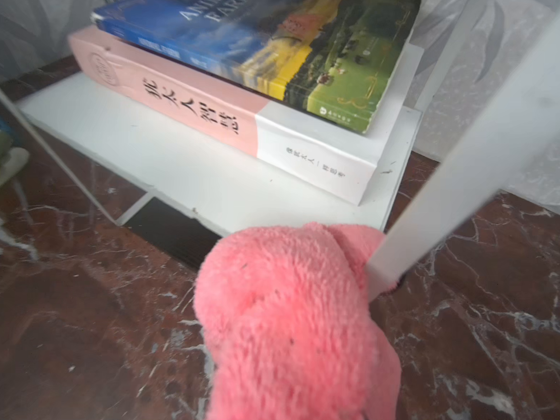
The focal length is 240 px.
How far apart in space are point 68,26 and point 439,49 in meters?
0.81

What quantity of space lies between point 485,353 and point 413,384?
103mm

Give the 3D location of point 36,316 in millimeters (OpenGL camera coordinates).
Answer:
(-271, -111, -288)

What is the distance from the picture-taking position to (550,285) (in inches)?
12.72

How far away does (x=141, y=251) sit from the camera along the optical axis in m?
0.33

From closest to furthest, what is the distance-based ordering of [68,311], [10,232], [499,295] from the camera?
[68,311] < [499,295] < [10,232]

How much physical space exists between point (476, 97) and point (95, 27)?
0.51 m

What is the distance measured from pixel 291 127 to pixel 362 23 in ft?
0.36

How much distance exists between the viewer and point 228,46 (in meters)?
0.17

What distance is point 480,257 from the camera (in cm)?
34.3

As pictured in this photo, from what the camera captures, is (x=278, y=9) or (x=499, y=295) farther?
(x=499, y=295)

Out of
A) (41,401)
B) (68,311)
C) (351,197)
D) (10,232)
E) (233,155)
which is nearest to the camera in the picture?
(351,197)

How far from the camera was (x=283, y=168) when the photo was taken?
18.1 cm

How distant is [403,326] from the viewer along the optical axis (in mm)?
290

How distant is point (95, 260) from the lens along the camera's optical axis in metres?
0.33

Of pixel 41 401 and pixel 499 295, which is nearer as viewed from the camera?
pixel 41 401

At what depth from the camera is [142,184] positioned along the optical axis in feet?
0.58

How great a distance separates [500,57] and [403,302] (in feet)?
1.20

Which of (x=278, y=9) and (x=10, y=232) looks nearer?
(x=278, y=9)

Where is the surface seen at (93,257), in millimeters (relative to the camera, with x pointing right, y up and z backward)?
(-238, -58, -327)

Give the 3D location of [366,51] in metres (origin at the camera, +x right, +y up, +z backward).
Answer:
(0.062, 0.105, -0.168)

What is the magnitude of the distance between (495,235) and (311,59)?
403mm

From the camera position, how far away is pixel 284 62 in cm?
16.4
